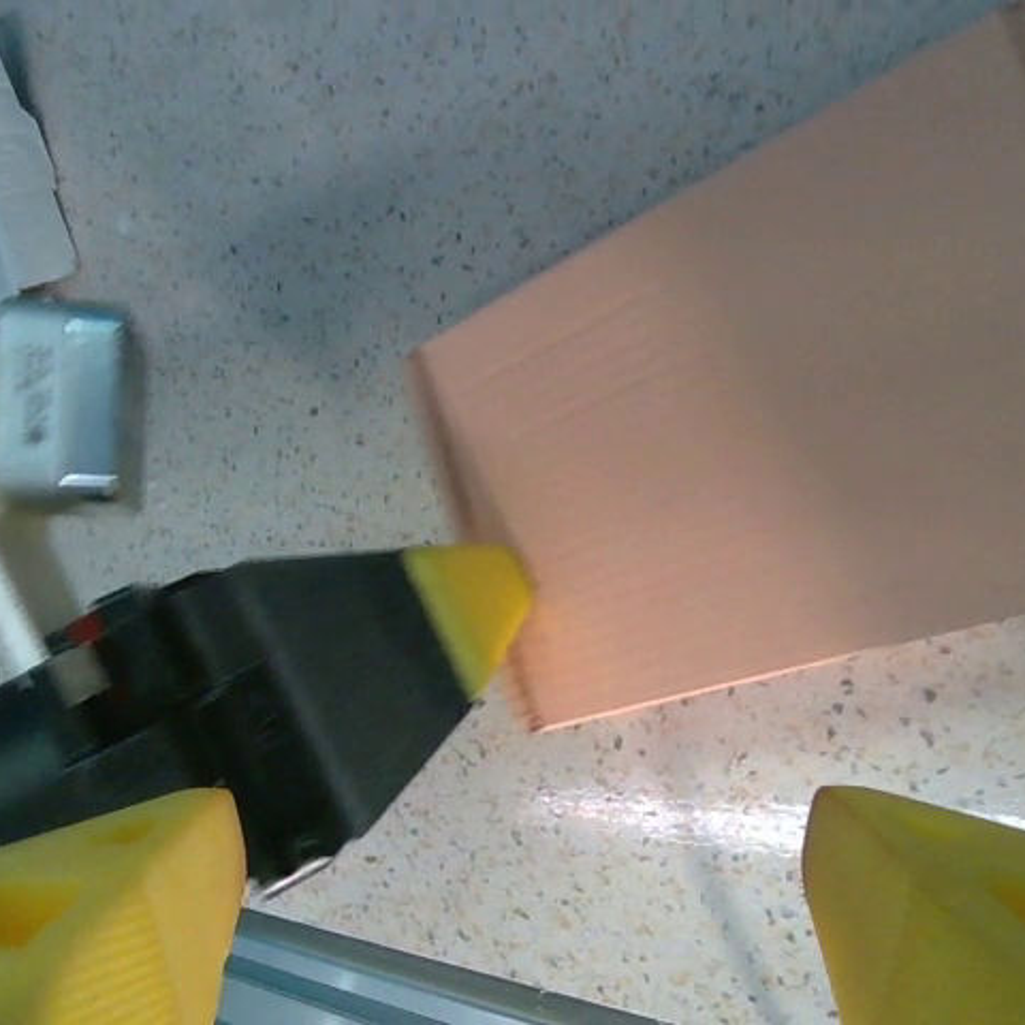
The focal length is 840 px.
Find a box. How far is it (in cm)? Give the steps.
Position in the image: (827, 406)
Endpoints: (741, 158), (913, 639)
Size in the image = √((913 - 741)² + (639 - 158)²) = 511 px
Physical size ≈ 10.1 cm
Depth = focal length · physical size / size in the image = 840 · 10.1 / 511 = 16.6 cm
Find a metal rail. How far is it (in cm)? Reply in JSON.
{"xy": [421, 987], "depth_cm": 27.9}
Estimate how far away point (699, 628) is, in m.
0.18
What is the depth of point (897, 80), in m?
0.15
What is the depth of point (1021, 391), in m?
0.14
